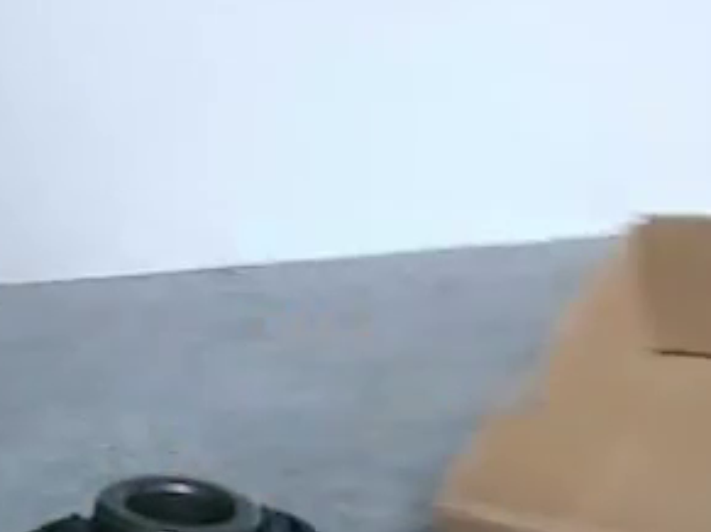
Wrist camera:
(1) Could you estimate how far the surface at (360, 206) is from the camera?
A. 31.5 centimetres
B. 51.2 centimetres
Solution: B. 51.2 centimetres
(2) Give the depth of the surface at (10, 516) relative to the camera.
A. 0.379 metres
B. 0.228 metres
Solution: A. 0.379 metres
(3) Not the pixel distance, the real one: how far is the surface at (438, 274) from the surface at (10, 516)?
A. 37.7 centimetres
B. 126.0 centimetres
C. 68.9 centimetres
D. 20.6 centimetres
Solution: D. 20.6 centimetres
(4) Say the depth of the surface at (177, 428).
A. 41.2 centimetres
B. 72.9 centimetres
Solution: A. 41.2 centimetres
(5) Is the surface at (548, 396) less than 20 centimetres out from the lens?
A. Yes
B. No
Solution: B. No
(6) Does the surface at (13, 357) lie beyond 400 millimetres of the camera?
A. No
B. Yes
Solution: B. Yes
